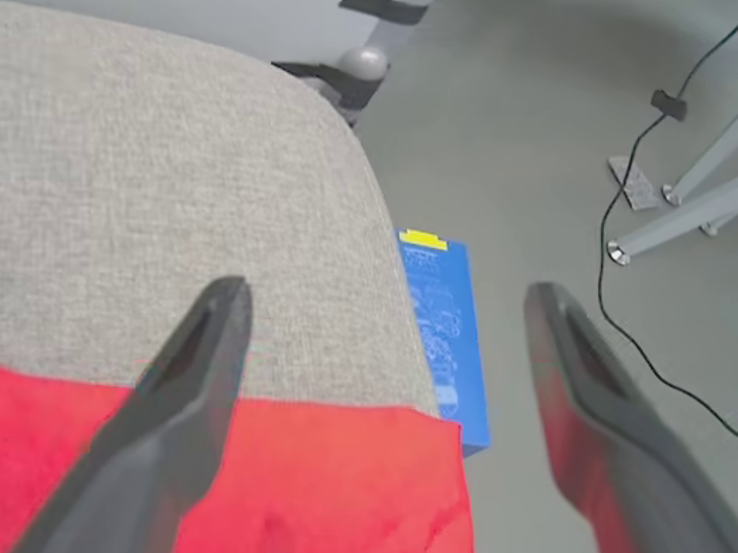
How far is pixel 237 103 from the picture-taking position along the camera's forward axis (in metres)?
0.349

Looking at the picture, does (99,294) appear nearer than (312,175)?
Yes

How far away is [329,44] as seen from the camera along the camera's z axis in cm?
56.5

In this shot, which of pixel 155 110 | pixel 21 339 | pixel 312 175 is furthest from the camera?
pixel 312 175

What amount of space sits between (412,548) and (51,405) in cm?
13.0

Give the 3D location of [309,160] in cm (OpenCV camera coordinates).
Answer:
(-3.1, -6.1, 35.7)

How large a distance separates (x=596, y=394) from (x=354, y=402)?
21.8 centimetres

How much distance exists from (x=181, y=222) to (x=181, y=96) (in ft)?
0.251

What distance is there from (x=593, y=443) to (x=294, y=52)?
21.11 inches

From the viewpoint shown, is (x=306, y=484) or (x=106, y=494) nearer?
(x=106, y=494)

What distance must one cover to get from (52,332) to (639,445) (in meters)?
0.211

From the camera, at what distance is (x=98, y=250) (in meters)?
0.262

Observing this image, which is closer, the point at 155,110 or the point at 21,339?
the point at 21,339

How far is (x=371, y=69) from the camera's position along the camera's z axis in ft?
1.984

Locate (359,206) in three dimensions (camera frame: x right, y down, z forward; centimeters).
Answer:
(-0.6, -3.7, 36.1)

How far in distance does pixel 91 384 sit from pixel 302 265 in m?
0.120

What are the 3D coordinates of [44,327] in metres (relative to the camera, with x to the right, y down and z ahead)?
(-0.112, 0.018, 0.237)

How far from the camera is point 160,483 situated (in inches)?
3.16

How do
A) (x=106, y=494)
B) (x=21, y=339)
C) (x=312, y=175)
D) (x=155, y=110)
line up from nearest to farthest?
(x=106, y=494) → (x=21, y=339) → (x=155, y=110) → (x=312, y=175)

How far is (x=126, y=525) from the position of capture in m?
0.073

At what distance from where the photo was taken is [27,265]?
9.61 inches

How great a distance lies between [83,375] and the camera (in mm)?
237

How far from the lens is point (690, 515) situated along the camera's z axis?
0.070 metres
